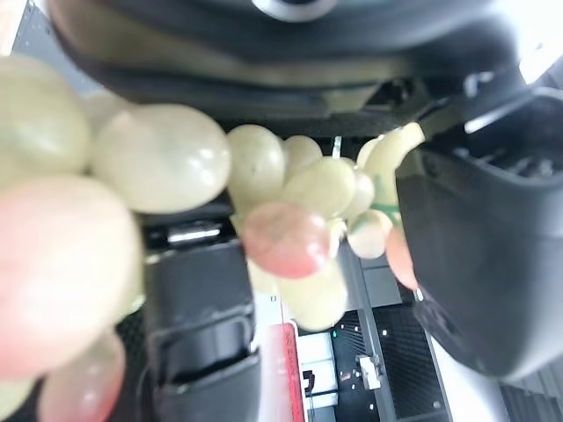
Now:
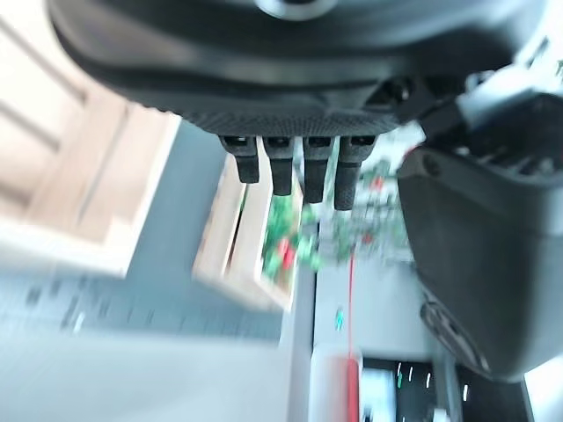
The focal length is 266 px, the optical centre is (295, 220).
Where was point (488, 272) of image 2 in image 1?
on the gripper
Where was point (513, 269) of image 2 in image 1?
on the gripper
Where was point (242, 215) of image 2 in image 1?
hidden
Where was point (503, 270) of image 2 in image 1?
on the gripper
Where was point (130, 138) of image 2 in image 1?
out of view
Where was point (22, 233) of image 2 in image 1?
out of view
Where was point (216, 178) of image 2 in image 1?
hidden
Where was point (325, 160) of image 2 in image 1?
moved
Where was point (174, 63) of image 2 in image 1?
on the gripper
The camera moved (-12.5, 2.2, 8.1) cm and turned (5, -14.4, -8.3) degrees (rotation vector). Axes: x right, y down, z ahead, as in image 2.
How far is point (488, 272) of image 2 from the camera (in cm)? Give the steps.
Match in image 1: it moves with the camera, so can't triangulate
Depth ≈ 7.3 cm
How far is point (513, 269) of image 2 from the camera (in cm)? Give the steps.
Match in image 1: it moves with the camera, so can't triangulate
Depth ≈ 6.6 cm
